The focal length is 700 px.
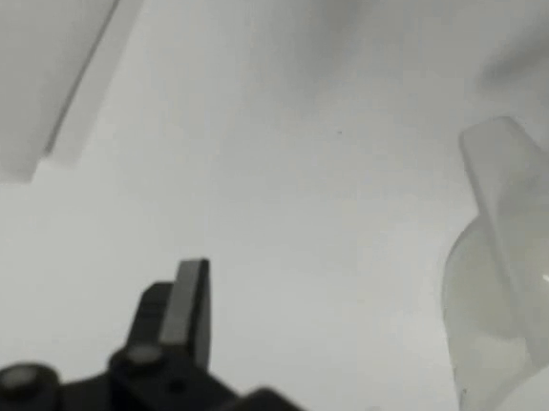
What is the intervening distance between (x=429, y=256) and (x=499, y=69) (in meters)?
0.076

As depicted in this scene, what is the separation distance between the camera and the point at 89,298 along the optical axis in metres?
0.285

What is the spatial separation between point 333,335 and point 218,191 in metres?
0.082

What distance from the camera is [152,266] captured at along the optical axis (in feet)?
0.904

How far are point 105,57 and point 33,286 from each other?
104mm

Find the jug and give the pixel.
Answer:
(494,308)

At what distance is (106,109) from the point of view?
243 millimetres

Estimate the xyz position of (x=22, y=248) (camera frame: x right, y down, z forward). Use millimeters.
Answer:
(-99, 17, 273)

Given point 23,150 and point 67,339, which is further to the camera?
point 67,339

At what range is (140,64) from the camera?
23.4cm

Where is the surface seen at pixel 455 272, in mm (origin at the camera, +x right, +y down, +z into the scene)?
(67, 25, 261)

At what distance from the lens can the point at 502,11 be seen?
0.739 ft

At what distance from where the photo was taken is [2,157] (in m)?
0.234

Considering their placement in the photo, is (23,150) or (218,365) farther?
(218,365)

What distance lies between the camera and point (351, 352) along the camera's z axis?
296 mm

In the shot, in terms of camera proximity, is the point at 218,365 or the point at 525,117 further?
the point at 218,365

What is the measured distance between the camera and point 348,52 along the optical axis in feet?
0.762

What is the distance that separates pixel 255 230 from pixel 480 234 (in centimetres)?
8.3
